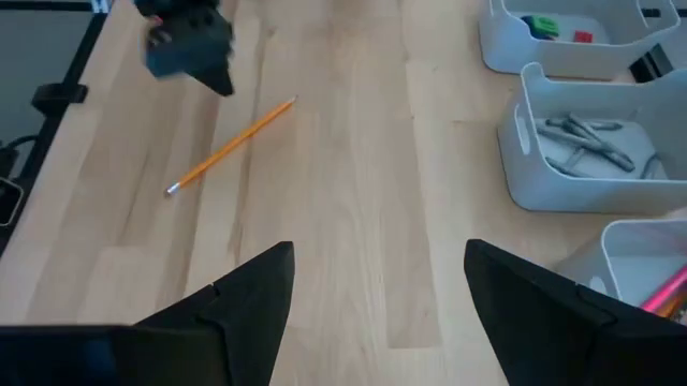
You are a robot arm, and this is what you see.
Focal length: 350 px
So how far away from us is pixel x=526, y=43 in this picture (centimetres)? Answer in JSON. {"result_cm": 40.0}
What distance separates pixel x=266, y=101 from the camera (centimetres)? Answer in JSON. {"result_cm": 42.5}
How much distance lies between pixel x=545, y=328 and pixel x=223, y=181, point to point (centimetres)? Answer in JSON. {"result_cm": 35.3}
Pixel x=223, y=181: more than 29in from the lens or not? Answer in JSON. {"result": false}
